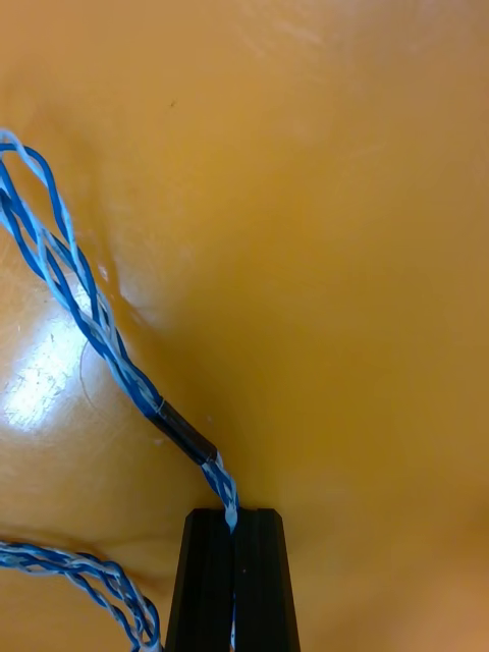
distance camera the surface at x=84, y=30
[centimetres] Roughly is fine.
approx. 7cm
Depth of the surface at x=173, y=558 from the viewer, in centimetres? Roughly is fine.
approx. 11cm
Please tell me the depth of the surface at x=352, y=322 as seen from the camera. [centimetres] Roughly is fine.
approx. 8cm
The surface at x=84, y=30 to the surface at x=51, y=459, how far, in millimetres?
approx. 89mm
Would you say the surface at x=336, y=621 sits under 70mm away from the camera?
no
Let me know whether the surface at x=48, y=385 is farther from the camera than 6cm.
yes
